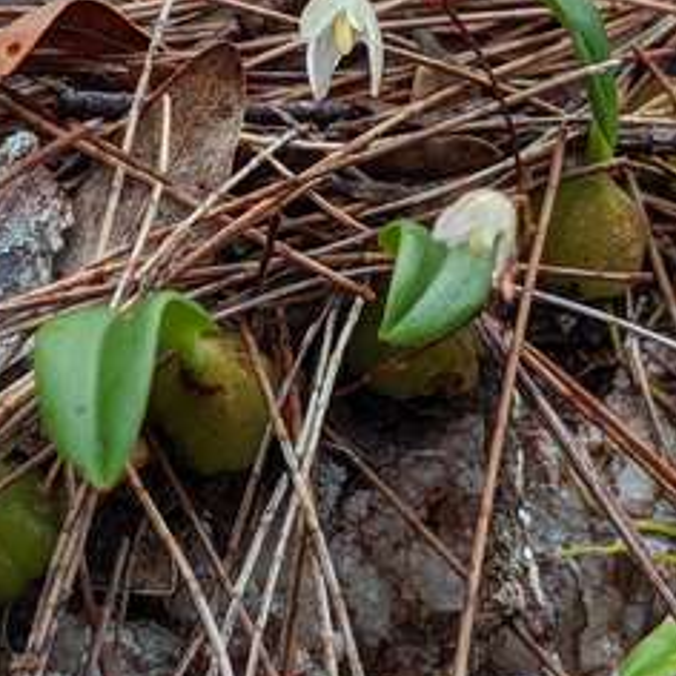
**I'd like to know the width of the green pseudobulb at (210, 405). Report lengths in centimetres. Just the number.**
1.7

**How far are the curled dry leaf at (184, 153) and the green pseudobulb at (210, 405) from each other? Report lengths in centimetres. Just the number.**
5.4

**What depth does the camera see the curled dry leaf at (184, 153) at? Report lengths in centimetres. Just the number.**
41.3

